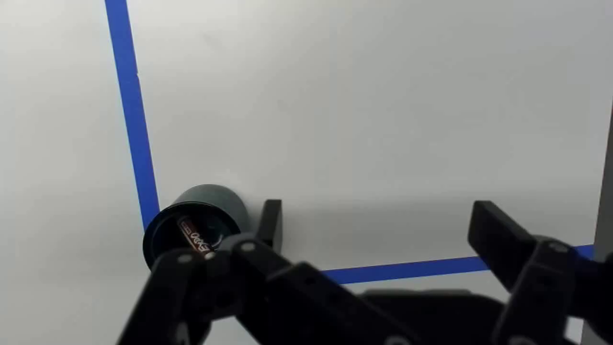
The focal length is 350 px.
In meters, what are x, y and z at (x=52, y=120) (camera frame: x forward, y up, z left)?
(0.413, 0.064, 0.300)

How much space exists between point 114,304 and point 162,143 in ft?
0.764

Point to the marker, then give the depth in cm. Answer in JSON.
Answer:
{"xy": [192, 233], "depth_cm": 39.9}

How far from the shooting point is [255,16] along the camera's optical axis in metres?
0.405

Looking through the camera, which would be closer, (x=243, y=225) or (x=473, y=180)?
(x=243, y=225)

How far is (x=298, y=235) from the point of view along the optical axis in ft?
1.549

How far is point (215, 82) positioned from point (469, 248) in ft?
1.341

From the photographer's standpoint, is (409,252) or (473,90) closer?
(473,90)

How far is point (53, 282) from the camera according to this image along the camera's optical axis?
459 millimetres

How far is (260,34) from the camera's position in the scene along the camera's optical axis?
40.9 centimetres

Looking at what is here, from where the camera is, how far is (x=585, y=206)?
19.58 inches

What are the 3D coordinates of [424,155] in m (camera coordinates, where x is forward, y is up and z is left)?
(0.460, 0.025, -0.152)

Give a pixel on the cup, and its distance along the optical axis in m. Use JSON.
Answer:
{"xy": [212, 195], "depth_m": 0.394}

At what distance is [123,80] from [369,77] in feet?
0.956

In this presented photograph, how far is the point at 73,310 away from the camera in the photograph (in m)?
0.470

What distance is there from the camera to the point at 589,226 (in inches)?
19.87

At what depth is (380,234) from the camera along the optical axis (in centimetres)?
48.2

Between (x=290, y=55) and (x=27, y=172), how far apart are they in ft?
1.139
